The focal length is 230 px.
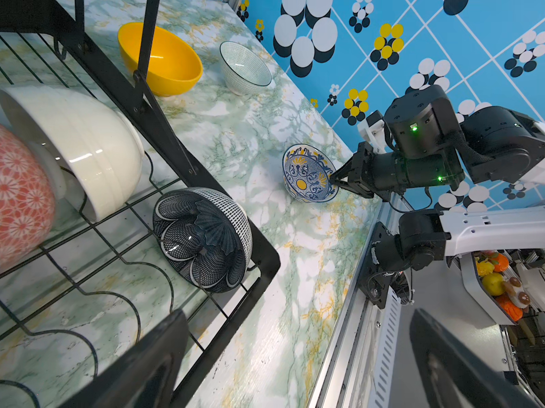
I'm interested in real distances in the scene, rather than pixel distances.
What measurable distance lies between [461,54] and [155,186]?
2.200ft

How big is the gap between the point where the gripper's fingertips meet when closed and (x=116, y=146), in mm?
198

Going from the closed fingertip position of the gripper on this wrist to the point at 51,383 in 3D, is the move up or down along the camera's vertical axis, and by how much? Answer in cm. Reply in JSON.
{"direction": "down", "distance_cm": 8.5}

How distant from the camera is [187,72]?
0.405 meters

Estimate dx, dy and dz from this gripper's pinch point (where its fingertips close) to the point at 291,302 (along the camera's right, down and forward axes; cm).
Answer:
(2.0, 9.1, 24.9)

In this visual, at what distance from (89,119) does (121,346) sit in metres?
0.190

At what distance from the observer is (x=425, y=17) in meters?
0.475

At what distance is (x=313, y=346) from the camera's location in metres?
0.333

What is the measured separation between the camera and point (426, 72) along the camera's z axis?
51.9 cm

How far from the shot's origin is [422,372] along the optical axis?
0.078 m

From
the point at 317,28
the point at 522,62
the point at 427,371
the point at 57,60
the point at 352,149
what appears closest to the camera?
the point at 427,371

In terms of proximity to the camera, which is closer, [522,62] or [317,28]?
[522,62]

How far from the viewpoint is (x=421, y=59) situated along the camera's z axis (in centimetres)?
51.4

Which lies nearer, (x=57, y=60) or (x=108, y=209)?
(x=108, y=209)

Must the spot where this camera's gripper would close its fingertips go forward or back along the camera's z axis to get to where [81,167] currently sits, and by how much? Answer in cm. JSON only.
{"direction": "forward", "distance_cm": 8.5}

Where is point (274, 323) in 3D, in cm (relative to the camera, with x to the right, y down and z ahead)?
(0.6, 15.1, 31.9)

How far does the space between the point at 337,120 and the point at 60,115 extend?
664 mm

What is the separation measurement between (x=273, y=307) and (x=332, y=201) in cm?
27.0

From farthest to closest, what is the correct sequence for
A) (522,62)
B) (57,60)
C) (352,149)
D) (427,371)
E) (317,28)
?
(352,149) > (317,28) > (522,62) > (57,60) > (427,371)

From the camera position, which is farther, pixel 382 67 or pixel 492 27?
pixel 382 67

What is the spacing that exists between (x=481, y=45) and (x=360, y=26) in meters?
0.276

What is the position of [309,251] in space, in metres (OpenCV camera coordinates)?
(0.069, 0.079, 0.410)

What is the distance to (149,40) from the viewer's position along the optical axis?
22.4cm

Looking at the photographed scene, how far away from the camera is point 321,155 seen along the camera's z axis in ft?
1.529

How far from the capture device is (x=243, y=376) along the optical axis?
0.897 ft

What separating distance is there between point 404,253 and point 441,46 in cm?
46.2

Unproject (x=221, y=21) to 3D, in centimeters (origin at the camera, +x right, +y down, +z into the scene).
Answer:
(-13.3, -46.0, 61.0)
